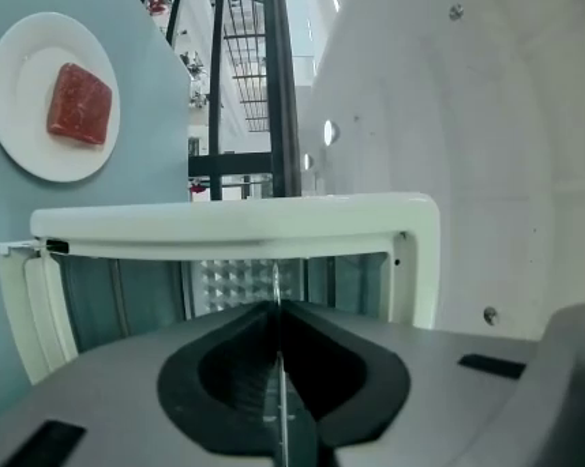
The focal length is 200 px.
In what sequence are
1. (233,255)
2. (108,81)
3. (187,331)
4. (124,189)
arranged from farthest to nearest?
(124,189), (108,81), (233,255), (187,331)

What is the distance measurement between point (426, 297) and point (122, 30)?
39.0 centimetres

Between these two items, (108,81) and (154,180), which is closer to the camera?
(108,81)

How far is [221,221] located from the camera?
0.085 m

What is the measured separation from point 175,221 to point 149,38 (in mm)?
341

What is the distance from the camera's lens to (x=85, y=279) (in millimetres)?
121

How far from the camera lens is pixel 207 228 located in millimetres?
85

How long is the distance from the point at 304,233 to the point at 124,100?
0.271 meters

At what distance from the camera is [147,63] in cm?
19.6

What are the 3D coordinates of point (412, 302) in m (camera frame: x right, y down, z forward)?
(0.061, 0.037, 0.100)

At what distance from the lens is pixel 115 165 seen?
173mm

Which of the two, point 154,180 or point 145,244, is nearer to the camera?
point 145,244

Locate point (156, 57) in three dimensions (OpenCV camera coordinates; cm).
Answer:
(-21.5, -27.6, 21.2)

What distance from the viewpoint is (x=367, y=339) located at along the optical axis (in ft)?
0.239

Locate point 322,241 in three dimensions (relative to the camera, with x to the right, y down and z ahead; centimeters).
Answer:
(1.4, 0.4, 9.6)

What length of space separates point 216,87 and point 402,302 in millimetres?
656

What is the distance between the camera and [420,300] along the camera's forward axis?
0.326 feet

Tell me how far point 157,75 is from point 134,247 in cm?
32.6

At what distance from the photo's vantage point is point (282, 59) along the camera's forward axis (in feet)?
1.521

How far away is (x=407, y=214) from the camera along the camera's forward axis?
9.3 centimetres

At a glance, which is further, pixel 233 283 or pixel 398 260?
pixel 233 283

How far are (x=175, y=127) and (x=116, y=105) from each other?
183mm

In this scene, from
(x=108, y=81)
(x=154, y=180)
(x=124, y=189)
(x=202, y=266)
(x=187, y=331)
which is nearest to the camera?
(x=187, y=331)
